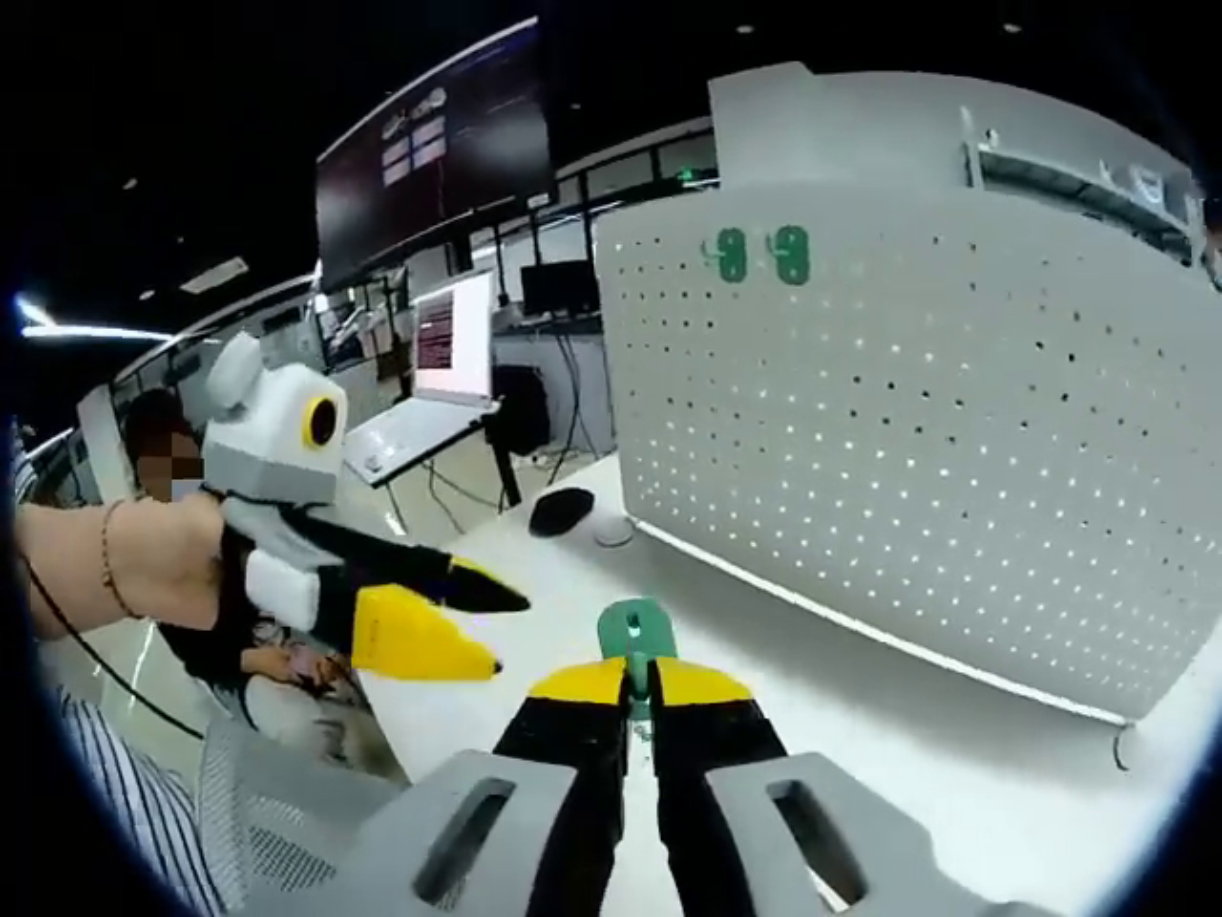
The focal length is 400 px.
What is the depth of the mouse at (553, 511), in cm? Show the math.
True span ≈ 8.1 cm
Endpoints: (531, 511), (589, 511)
Apparent span = 589 - 531 = 58 px
Distance from the camera = focal length * true span / apparent span = 400 * 8.1 / 58 = 55.9 cm
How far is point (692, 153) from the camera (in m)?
2.833
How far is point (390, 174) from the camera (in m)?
0.465
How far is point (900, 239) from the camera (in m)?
0.184
